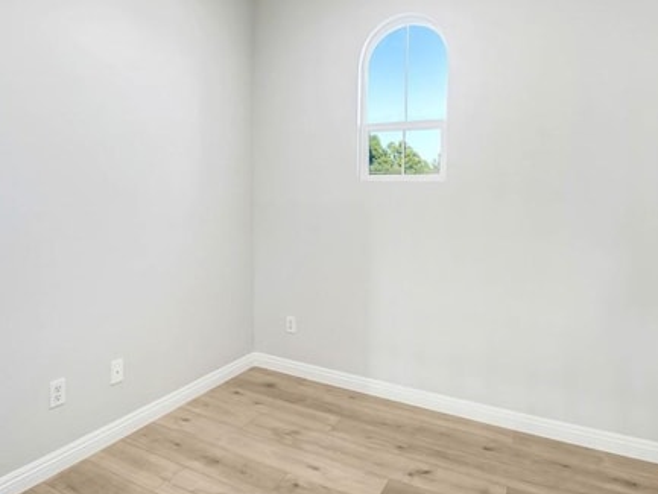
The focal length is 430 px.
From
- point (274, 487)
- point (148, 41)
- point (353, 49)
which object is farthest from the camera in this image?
point (353, 49)

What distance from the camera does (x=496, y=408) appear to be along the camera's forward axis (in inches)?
99.3

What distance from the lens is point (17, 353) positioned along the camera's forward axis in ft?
5.88

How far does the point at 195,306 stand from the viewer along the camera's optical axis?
8.94 ft

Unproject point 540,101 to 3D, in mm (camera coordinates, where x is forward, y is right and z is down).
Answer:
(2306, 1137, -791)

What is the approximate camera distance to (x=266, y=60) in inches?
121

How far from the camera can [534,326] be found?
7.91 ft

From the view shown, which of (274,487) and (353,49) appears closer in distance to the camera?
(274,487)

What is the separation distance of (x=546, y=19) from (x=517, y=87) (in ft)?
1.21

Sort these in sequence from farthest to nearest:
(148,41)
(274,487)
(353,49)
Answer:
(353,49) > (148,41) > (274,487)

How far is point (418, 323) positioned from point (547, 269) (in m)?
0.80

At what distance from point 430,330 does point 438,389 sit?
0.36 m

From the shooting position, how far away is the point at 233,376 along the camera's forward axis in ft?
10.1

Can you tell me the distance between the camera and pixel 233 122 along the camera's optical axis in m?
2.96

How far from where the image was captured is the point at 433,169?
2658mm

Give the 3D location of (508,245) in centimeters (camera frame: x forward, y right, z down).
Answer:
(244, 100, -1)

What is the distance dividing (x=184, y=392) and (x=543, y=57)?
9.28 ft

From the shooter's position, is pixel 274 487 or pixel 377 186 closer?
pixel 274 487

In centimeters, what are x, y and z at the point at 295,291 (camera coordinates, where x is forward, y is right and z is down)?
(310, -25, 31)

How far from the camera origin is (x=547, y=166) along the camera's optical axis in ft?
7.59

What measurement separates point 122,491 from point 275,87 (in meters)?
2.56

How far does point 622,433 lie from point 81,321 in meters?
2.75
